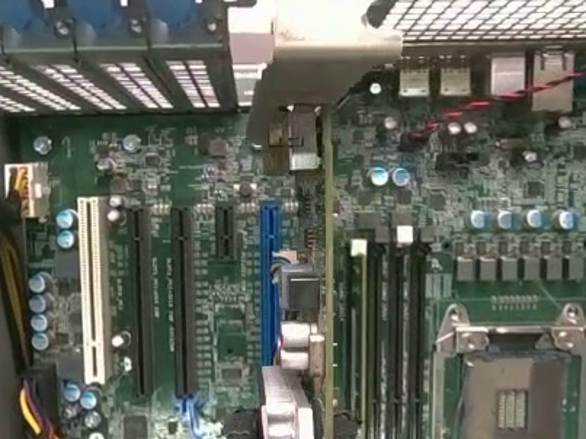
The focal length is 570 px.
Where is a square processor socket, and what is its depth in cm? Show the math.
Pixel: (512, 391)
Opposite edges: (464, 412), (563, 412)
Span in pixels = 563 - 464 = 99 px
Physical span: about 4.8 cm
Distance from the camera = focal length * physical span / span in pixels = 570 * 4.8 / 99 = 27.6 cm
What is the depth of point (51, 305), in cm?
27.2
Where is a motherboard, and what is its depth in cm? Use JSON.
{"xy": [506, 234], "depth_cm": 27.0}
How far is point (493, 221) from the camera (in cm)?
26.8
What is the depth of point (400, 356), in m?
0.272
